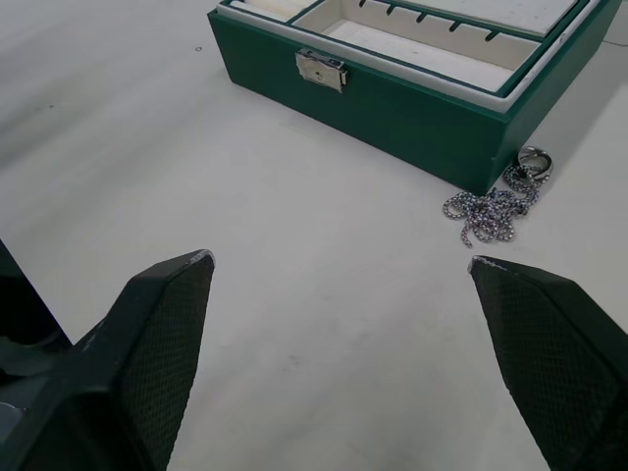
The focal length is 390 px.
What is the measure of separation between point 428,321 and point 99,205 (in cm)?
22.7

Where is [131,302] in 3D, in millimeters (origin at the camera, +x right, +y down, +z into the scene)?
(-32, 12, 68)

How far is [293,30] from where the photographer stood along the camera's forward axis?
231 millimetres

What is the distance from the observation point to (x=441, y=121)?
0.651 feet

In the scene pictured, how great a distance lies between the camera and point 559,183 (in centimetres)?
21.1

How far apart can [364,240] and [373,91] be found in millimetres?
85

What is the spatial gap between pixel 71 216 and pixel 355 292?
8.04 inches

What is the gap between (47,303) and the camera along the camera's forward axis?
8.84 inches

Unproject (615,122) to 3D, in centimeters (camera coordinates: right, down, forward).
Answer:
(18.3, -6.8, 22.8)

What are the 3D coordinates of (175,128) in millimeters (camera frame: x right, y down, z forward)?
(-108, -83, 296)

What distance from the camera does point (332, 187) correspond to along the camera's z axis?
238mm

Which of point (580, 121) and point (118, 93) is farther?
point (118, 93)

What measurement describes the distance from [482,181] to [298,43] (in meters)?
0.136

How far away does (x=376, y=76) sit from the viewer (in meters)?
0.206

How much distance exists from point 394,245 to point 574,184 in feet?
0.347

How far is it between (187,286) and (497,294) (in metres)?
0.071

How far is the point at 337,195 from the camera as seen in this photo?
0.233 m

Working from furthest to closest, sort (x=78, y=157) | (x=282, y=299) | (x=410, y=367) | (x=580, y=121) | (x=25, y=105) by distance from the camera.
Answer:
1. (x=25, y=105)
2. (x=78, y=157)
3. (x=580, y=121)
4. (x=282, y=299)
5. (x=410, y=367)

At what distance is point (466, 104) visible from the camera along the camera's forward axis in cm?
18.2

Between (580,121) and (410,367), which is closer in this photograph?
(410,367)

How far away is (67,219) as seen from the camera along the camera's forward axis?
260 mm

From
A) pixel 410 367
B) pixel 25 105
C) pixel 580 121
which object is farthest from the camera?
pixel 25 105

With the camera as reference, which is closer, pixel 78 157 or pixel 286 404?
pixel 286 404
